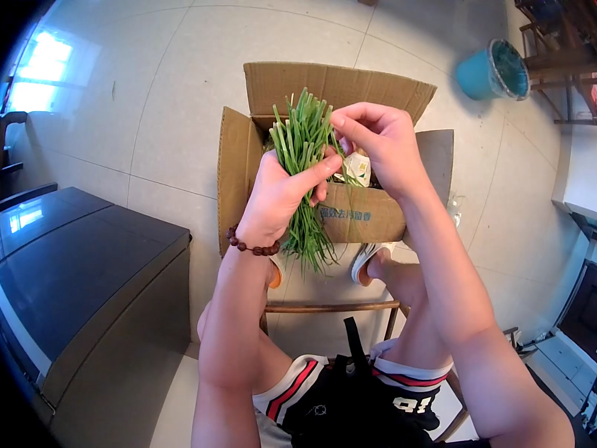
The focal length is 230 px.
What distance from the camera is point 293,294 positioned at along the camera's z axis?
0.923 metres

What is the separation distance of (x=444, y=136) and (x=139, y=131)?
103.5cm

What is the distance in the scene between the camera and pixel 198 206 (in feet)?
2.651

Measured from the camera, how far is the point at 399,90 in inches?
13.78

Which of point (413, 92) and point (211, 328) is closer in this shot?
point (211, 328)

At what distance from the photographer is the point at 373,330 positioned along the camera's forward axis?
100.1 centimetres

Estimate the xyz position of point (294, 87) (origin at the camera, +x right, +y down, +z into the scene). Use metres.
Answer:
(-0.014, -0.252, 0.372)

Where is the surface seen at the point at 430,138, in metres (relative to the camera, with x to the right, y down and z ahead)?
(0.267, -0.177, 0.390)

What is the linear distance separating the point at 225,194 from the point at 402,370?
1.579 ft

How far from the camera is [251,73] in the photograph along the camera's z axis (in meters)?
0.341

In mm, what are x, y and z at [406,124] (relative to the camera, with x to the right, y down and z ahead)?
(113, -107, 208)

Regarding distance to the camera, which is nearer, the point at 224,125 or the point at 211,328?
the point at 211,328

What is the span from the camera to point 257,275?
0.904 feet

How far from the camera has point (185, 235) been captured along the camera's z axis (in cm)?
78.4

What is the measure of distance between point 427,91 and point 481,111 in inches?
27.72

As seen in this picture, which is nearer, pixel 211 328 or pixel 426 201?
pixel 426 201

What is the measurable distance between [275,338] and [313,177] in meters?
0.946

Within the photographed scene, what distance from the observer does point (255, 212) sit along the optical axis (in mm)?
244

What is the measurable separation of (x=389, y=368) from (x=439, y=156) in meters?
0.454

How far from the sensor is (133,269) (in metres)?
0.775

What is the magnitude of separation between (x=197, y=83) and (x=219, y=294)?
2.591 ft

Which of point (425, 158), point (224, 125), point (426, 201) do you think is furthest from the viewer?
point (425, 158)

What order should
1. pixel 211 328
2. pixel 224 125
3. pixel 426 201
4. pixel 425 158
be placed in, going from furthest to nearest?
1. pixel 425 158
2. pixel 224 125
3. pixel 211 328
4. pixel 426 201
